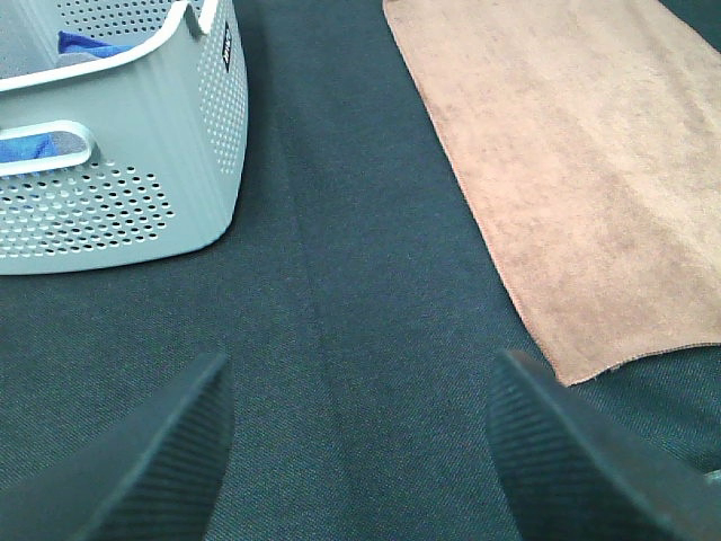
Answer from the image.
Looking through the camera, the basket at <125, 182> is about 0.40 meters away.
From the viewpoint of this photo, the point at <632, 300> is 0.41 meters away.
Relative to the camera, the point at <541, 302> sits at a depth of 0.42 meters.
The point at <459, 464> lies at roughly 0.35 meters from the camera.
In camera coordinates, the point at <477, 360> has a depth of 0.39 meters.
